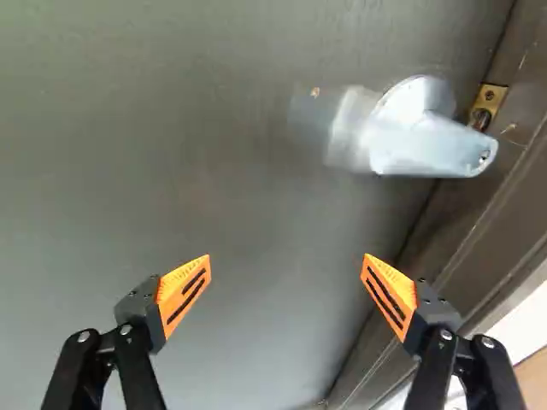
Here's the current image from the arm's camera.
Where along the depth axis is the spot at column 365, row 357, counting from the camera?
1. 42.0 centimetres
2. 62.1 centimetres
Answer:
1
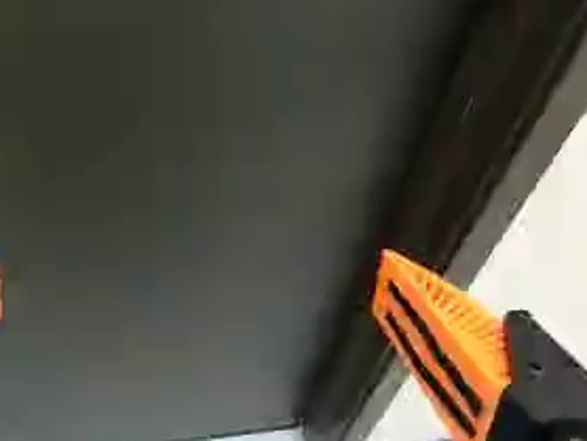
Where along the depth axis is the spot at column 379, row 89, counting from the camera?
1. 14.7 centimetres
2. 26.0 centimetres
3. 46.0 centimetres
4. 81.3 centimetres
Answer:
3
